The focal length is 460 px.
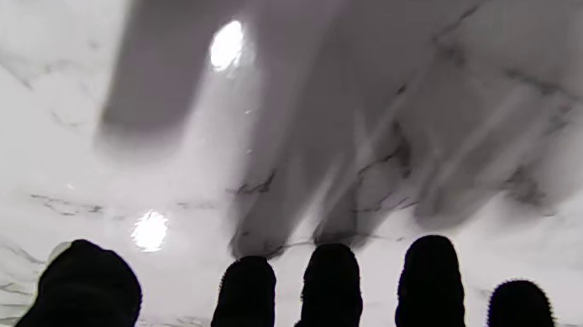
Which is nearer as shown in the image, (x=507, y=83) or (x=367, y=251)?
(x=507, y=83)

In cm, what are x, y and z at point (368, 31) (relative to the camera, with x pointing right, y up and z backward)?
(1.7, 2.9, -10.7)

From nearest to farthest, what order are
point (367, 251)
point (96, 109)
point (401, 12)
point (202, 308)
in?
point (401, 12), point (96, 109), point (367, 251), point (202, 308)

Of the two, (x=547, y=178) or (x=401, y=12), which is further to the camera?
(x=547, y=178)

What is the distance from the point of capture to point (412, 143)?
12.8 cm

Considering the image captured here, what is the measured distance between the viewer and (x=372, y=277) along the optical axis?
0.174 metres

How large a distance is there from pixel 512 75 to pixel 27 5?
0.112 metres

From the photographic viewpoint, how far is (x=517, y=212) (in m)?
0.144

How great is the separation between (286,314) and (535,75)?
137 mm

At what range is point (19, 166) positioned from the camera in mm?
144

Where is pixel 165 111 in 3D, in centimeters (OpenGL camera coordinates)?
(-3.3, 1.3, -12.6)

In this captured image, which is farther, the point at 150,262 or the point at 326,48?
the point at 150,262

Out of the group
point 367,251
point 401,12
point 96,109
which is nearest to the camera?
point 401,12

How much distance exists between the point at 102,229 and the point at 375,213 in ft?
0.312

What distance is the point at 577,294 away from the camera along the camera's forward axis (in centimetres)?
17.4

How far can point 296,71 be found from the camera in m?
0.115

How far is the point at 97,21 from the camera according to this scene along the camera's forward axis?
0.110 metres

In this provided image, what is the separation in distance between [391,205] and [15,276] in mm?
155

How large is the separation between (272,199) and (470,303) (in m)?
0.101

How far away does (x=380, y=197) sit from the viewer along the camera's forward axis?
14.3 cm

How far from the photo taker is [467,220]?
0.148 m

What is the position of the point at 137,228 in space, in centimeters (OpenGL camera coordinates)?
(-5.3, -2.3, -16.1)

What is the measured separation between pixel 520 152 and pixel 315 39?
66 mm
